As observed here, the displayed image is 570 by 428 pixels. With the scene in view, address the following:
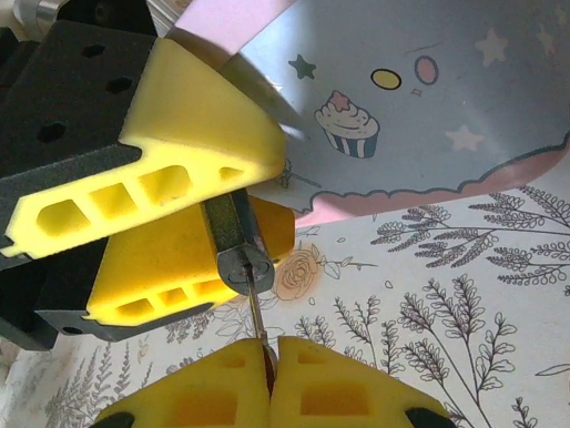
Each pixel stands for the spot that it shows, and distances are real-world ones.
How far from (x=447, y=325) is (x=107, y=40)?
0.424 ft

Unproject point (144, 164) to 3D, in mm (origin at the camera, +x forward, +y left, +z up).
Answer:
(84, 28, 10)

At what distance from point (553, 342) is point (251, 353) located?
3.42 inches

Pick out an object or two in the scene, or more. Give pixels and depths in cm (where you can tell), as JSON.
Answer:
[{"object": "cartoon-printed tin box", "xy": [437, 63]}, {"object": "thin key", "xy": [256, 314]}, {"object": "screwdriver", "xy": [241, 251], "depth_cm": 10.2}]

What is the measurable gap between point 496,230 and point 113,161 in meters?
0.124

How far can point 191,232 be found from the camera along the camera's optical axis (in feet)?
0.399

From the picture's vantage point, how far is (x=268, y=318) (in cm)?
20.4

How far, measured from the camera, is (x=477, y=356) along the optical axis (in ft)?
0.432

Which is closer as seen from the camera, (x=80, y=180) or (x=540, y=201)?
(x=80, y=180)

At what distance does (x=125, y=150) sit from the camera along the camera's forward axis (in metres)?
0.081

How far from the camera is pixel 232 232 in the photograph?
103mm

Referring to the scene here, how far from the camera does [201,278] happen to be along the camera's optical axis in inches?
4.60

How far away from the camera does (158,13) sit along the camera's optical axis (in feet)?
2.483

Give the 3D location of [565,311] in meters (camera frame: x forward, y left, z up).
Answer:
(0.122, -0.076, -0.026)

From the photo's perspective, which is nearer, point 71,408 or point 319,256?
point 319,256

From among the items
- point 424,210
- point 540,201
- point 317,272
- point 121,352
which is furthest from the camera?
point 121,352

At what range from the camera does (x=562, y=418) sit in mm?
111

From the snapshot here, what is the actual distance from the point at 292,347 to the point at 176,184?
0.042 m
